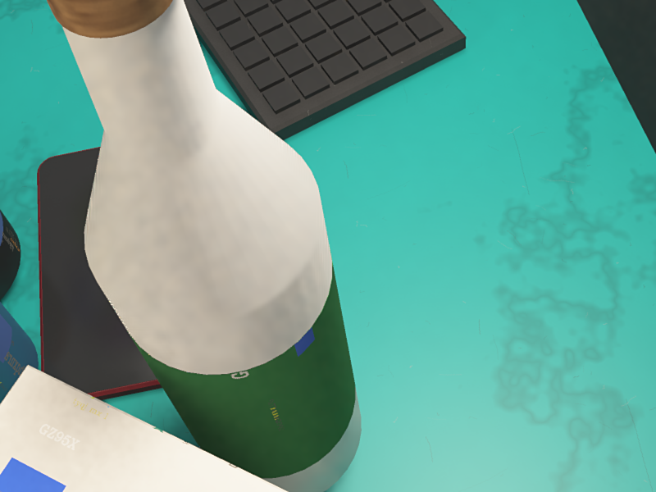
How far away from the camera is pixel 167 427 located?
0.473m

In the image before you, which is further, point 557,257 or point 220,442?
point 557,257

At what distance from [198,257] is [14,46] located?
398mm

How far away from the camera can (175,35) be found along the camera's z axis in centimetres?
22.8

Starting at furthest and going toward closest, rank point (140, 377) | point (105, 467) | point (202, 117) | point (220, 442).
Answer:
point (140, 377) → point (220, 442) → point (105, 467) → point (202, 117)

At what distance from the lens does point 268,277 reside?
0.287 m

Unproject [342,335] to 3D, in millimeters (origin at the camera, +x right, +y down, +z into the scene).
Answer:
(5, 34, 371)

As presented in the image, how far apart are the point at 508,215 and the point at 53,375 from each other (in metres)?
0.247

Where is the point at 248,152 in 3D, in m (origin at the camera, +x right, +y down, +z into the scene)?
(-0.022, -0.026, 0.272)

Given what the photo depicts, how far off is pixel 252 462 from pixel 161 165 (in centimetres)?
17.8

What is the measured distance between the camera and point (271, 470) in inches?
15.92

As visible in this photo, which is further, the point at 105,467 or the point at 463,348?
the point at 463,348

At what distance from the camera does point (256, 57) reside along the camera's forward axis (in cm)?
56.7

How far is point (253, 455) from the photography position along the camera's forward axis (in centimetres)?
38.8

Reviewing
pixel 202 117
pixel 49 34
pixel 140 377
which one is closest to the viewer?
pixel 202 117

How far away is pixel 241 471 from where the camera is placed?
305 millimetres

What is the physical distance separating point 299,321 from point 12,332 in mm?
203

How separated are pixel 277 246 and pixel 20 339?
0.233 meters

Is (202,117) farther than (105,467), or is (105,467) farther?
(105,467)

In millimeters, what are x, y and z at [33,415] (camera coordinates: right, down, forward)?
(-97, 56, 322)

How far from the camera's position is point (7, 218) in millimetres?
546

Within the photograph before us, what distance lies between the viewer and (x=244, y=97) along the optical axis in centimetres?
55.8

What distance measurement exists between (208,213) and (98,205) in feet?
0.119
